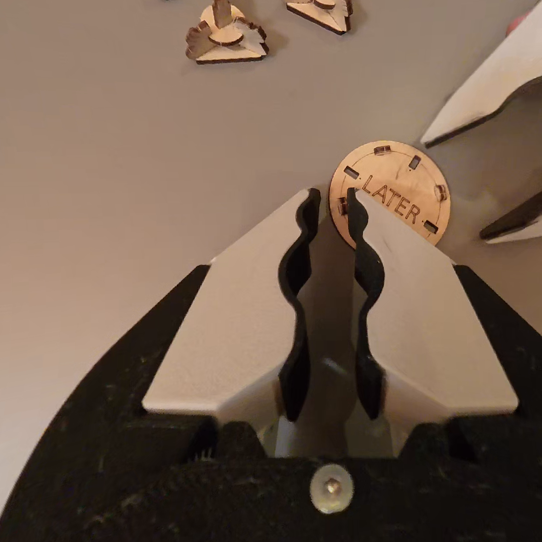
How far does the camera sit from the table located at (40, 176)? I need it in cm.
About 15.2 centimeters.
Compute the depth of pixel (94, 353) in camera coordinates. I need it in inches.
About 5.8 inches.
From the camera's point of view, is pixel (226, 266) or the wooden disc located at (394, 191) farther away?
The wooden disc located at (394, 191).
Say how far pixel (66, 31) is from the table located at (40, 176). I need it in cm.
About 6.0 centimeters.
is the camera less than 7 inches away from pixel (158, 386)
Yes.
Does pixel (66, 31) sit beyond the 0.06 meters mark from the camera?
Yes.
